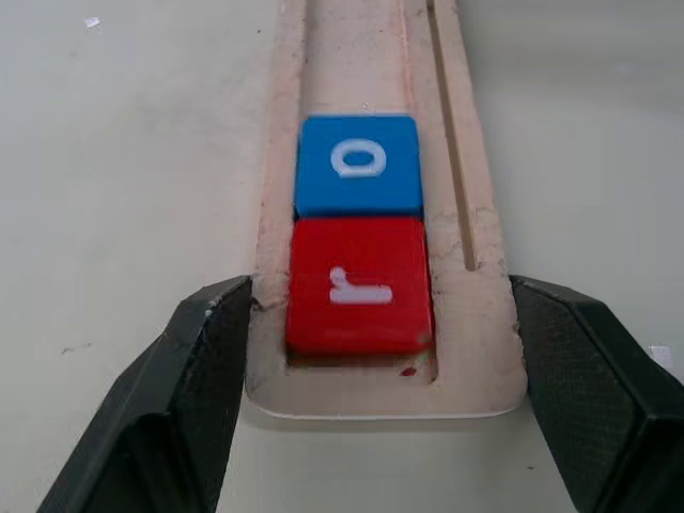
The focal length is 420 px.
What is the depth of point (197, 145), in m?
0.123
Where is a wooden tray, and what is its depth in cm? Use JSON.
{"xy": [350, 56], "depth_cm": 13.1}
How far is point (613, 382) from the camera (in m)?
0.063
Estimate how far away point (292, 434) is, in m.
0.086
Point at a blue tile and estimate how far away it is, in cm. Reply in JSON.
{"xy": [359, 160], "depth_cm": 10.7}
